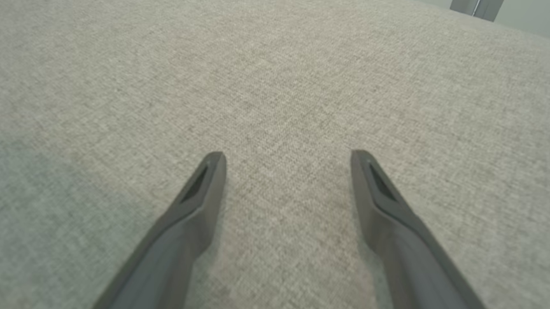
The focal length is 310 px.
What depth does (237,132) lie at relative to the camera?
0.411ft

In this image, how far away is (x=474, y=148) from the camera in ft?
0.387

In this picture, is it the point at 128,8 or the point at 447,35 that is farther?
the point at 128,8

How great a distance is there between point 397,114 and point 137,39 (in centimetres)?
14.8

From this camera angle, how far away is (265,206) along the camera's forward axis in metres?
0.102

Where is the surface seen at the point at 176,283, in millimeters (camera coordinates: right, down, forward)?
(-22, 29, 72)

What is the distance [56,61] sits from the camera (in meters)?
0.166

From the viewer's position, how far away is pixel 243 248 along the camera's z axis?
94 millimetres

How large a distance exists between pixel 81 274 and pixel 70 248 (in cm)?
1.0

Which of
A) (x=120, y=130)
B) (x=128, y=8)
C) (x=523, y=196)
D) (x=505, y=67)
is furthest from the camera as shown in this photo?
(x=128, y=8)

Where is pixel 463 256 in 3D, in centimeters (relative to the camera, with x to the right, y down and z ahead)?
(5.4, 2.9, 9.1)

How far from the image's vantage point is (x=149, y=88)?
14.7cm

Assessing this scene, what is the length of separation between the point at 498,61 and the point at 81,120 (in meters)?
0.208

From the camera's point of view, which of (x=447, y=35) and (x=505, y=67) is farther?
(x=447, y=35)

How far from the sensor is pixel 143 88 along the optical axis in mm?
147

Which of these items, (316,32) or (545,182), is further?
(316,32)

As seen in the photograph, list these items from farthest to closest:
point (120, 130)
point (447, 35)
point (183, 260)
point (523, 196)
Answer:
point (447, 35) → point (120, 130) → point (523, 196) → point (183, 260)

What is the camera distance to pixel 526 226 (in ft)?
0.316

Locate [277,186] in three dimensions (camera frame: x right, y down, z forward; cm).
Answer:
(0.1, 1.1, 10.7)

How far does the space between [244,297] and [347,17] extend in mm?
178

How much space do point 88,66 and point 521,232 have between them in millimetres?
199

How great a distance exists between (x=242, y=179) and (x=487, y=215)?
0.080 metres

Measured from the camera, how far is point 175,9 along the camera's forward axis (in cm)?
20.7
